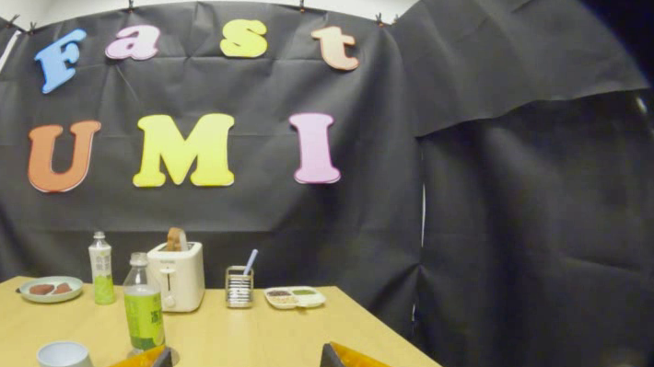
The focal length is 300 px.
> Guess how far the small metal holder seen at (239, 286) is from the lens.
711 mm
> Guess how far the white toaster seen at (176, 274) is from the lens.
598 mm
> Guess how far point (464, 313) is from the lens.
833 mm
